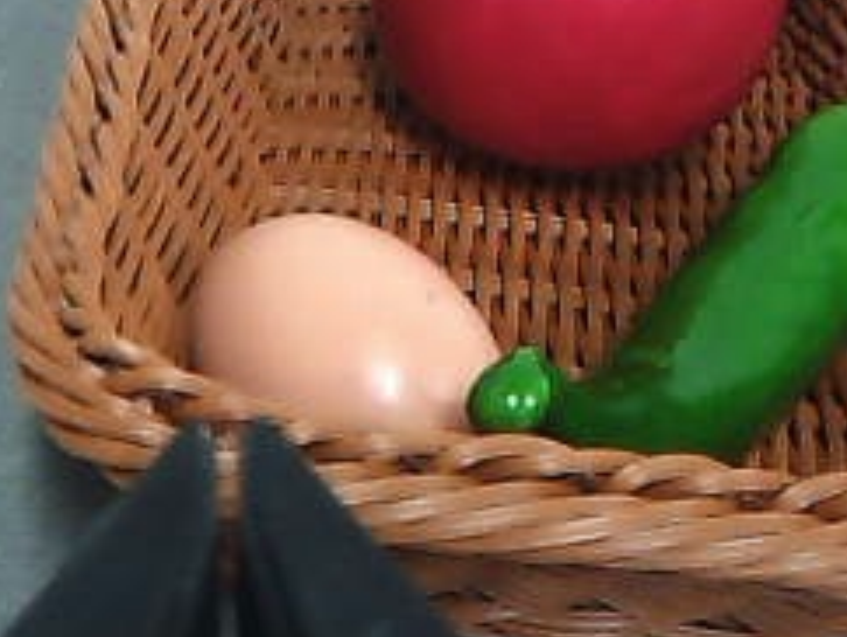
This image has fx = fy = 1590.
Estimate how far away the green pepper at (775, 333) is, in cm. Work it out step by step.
Real span ≈ 3.1 cm
Endpoints: (703, 244), (815, 383)
Span in the image = √((815 - 703)² + (383 - 244)²) = 179 px
Depth = focal length · real span / span in the image = 1590 · 3.1 / 179 = 27.5 cm
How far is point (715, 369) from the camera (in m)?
0.26
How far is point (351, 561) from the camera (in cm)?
9.8
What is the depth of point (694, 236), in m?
0.33
